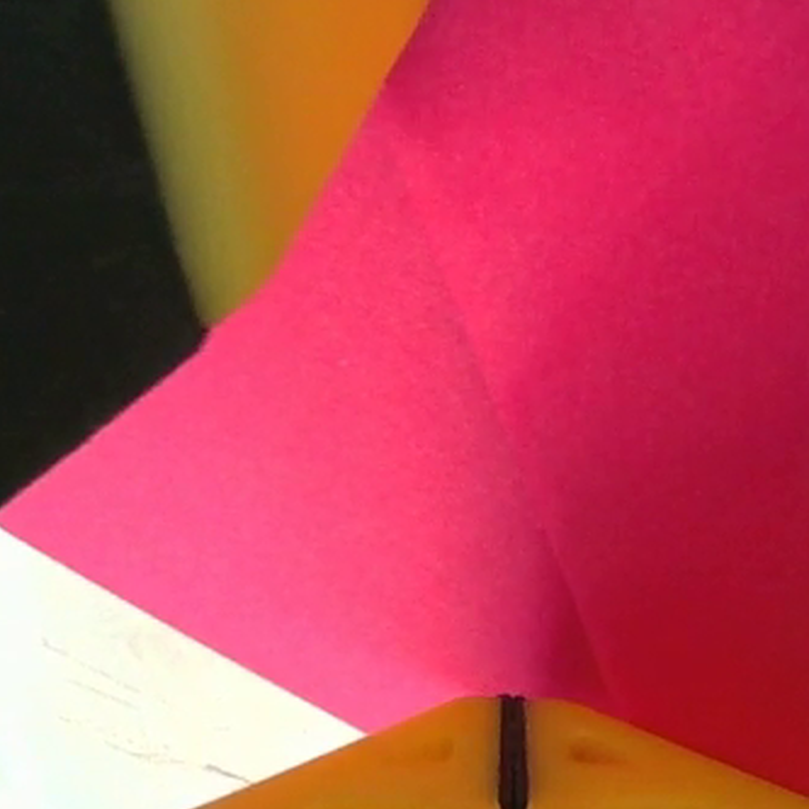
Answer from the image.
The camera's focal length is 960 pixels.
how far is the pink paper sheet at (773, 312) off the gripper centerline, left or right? That's 0.02 meters right.
